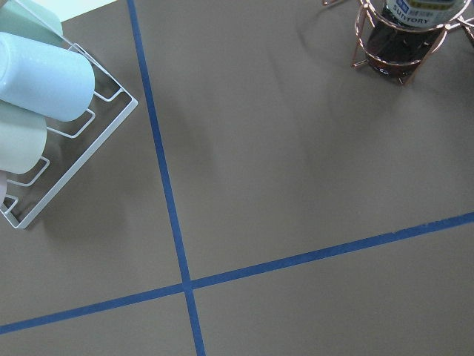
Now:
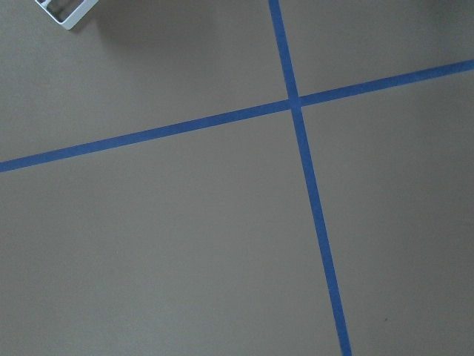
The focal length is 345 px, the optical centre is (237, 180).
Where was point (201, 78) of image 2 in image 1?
[115, 265]
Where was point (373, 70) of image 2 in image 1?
[251, 256]
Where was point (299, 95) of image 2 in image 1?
[191, 279]
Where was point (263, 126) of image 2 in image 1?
[162, 306]
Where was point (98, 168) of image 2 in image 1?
[36, 340]
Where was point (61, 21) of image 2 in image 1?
[19, 222]
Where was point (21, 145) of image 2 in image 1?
out of view
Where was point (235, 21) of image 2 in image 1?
[141, 219]
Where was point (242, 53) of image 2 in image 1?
[146, 244]
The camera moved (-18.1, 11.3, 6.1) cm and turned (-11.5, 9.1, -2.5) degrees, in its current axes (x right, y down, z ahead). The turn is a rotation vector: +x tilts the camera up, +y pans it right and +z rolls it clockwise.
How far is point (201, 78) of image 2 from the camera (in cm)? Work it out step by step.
Same point in image 1: (115, 265)
Lens distortion: small
With the camera's turn undone = (115, 265) rotated by (11.5, -9.1, 2.5) degrees = (51, 191)
Parallax in x = 51 - 201 = -150 px
Pixels from centre = 51 - 237 = -186 px
Depth = (focal length * move right - pixels from centre * move ahead) / parallax = (345 * (-18.1) - (-186) * 6.1) / (-150) = (-6244.5 - (-1134.6)) / (-150) = -5109.9 / (-150) = 34.1 cm
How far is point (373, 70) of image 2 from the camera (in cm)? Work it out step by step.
Same point in image 1: (251, 256)
Lens distortion: small
With the camera's turn undone = (251, 256) rotated by (11.5, -9.1, 2.5) degrees = (194, 185)
Parallax in x = 194 - 373 = -179 px
Pixels from centre = 194 - 237 = -43 px
Depth = (focal length * move right - pixels from centre * move ahead) / parallax = (345 * (-18.1) - (-43) * 6.1) / (-179) = (-6244.5 - (-262.3)) / (-179) = -5982.2 / (-179) = 33.4 cm
